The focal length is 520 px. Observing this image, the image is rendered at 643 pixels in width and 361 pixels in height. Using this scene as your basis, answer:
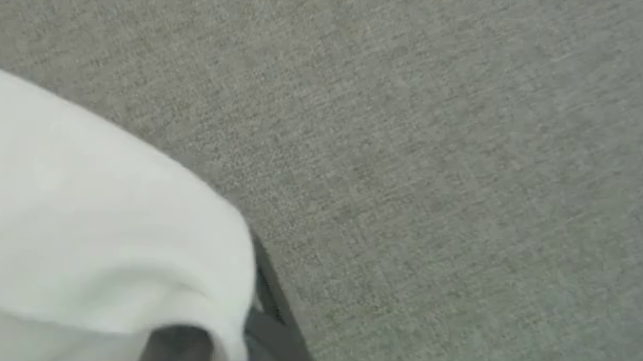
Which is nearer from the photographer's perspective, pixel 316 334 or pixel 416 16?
pixel 316 334

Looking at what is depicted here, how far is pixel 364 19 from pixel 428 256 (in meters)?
0.062

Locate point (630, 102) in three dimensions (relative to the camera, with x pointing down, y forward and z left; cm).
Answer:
(-1.9, 14.6, -7.5)

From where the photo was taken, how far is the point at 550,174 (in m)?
0.139

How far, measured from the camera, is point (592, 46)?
0.148 m

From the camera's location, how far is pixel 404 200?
0.132m

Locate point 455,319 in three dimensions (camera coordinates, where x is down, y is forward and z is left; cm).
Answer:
(3.2, 12.9, -3.0)

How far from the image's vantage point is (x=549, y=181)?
13.8 centimetres

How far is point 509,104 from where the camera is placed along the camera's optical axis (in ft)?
0.462

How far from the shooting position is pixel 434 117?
13.8 centimetres

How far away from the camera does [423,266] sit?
5.11 inches

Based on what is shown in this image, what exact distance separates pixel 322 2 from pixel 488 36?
4.3 centimetres

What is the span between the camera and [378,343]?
125 millimetres

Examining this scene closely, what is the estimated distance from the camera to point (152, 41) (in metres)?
0.130

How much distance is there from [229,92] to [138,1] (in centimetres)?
3.5

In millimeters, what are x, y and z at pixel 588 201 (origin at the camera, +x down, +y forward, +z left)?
(5, 139, -62)

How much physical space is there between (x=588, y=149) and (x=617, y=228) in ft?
0.065

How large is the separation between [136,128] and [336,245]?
5.7 centimetres

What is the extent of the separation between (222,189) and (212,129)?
0.016 m
